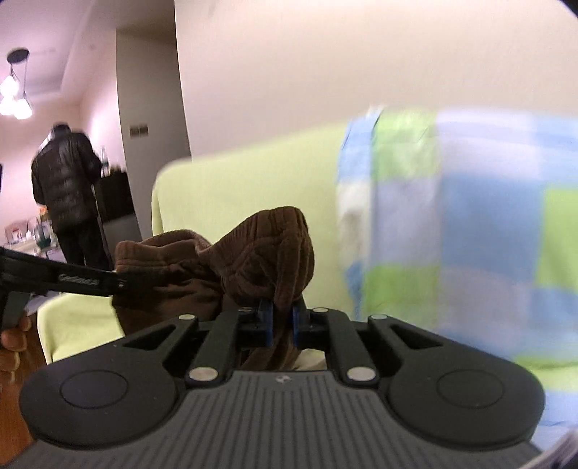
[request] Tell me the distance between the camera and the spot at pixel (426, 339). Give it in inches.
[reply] 3 inches.
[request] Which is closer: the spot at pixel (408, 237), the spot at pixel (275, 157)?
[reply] The spot at pixel (408, 237).
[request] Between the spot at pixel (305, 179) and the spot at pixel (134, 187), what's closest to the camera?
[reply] The spot at pixel (305, 179).
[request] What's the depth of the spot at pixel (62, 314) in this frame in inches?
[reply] 26 inches.
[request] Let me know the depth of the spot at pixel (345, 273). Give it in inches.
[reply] 20 inches.
